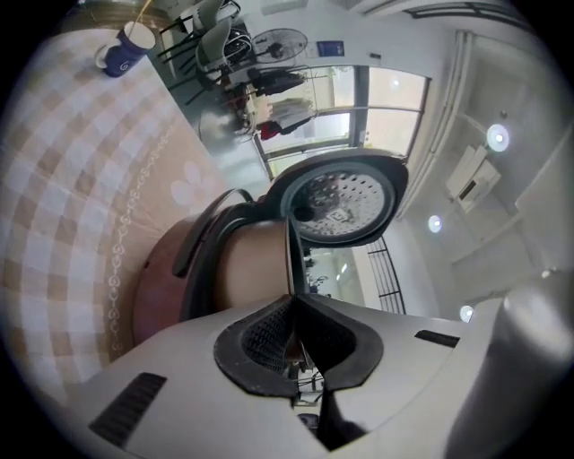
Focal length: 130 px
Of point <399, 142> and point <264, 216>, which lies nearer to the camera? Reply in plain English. The closer one is point <264, 216>.
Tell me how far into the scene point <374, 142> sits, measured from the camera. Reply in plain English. Somewhere near 2.90 meters.
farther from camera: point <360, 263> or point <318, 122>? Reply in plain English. Point <360, 263>.
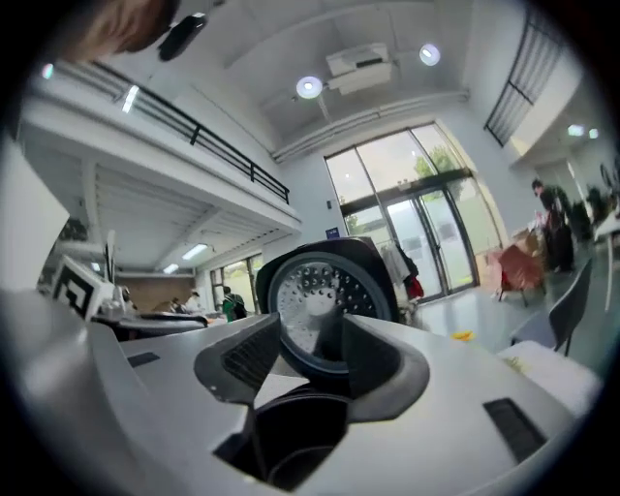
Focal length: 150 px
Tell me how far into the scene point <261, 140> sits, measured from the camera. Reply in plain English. Somewhere near 3.36 meters.
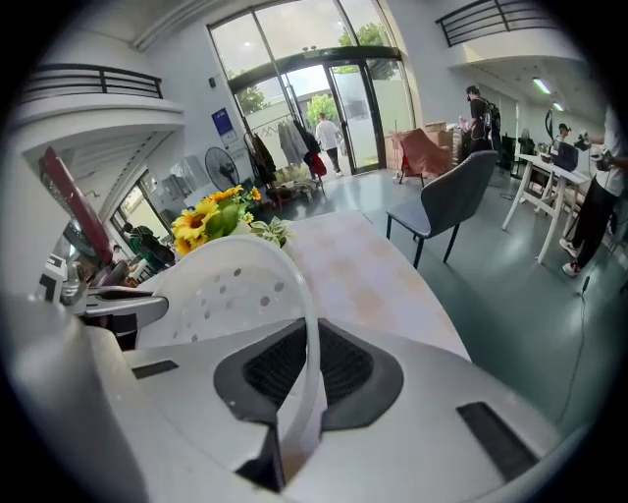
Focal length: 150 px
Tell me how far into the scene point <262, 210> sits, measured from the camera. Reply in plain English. Somewhere near 2.86 meters.
